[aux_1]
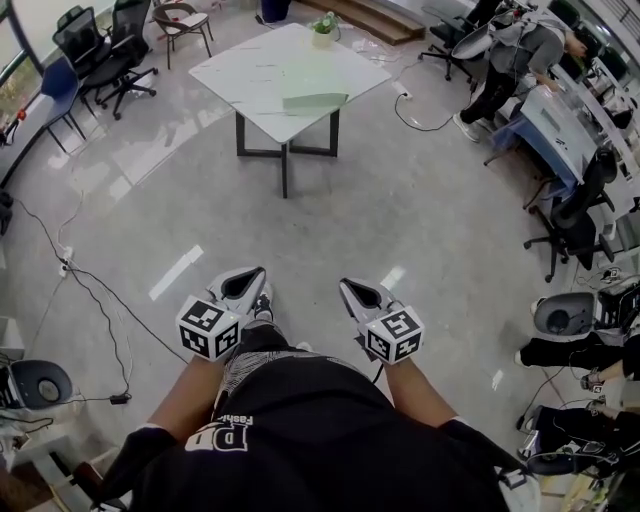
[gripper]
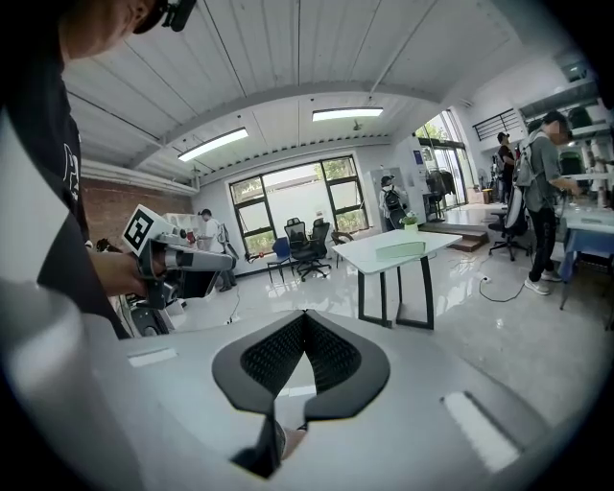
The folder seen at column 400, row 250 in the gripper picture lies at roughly 2.2 feet from the camera.
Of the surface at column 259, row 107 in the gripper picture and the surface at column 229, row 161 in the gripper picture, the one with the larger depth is the surface at column 229, row 161 in the gripper picture.
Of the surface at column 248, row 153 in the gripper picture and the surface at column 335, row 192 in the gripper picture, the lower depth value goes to the surface at column 248, row 153 in the gripper picture.
